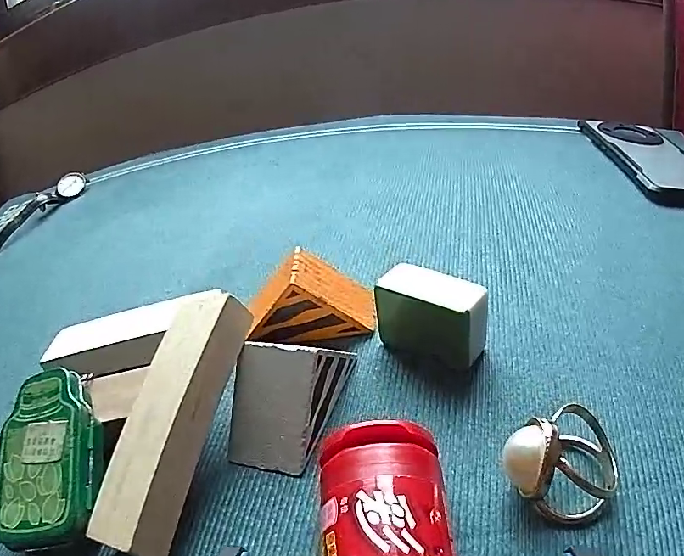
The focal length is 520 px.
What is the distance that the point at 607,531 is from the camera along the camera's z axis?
126mm

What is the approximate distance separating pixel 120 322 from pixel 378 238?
142 millimetres

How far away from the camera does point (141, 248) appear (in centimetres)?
33.8

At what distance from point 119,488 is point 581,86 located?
64.2 cm

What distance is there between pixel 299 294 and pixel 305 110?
51.8cm

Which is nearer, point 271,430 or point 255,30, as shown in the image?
point 271,430

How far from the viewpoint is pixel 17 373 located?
0.249m

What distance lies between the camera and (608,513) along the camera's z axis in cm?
13.2

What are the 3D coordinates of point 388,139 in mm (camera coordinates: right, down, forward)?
(36, -119, 436)

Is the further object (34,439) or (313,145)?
(313,145)

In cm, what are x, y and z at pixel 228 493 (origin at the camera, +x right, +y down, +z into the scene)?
(-4.0, 7.0, 16.2)

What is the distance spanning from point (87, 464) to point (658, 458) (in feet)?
0.646

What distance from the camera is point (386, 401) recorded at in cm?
18.6

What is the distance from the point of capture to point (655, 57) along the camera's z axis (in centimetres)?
52.9

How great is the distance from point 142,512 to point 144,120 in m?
0.696

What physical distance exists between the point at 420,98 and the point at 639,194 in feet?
1.230

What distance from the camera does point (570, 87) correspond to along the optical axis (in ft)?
1.906

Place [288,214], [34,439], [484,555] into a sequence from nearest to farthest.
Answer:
[484,555] → [34,439] → [288,214]

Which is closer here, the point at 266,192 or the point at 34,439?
the point at 34,439

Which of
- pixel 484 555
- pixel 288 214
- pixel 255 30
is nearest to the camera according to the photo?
pixel 484 555

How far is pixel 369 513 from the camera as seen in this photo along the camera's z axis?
4.56 inches

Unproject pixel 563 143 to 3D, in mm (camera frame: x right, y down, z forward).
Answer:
(177, -121, 402)

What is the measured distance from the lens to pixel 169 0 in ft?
2.024
